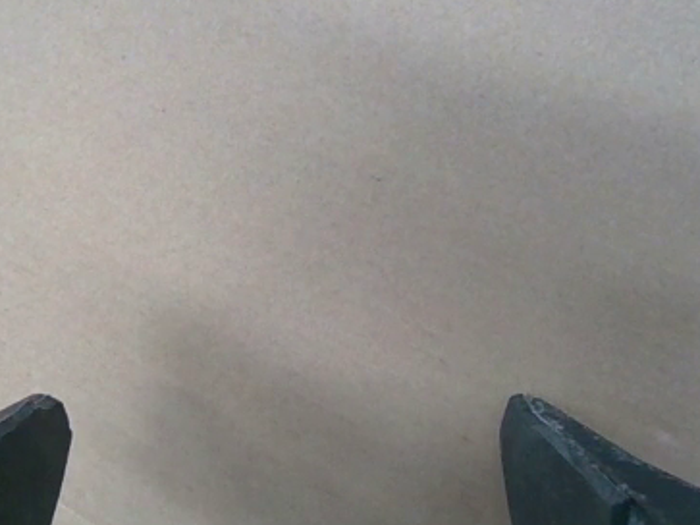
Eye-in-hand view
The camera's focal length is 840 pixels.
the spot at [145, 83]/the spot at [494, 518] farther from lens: spot at [145, 83]
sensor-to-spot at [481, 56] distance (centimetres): 15.3
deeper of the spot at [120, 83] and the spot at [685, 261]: spot at [120, 83]
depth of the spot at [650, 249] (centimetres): 14.3
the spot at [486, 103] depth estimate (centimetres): 15.3
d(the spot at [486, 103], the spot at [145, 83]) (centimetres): 7.4
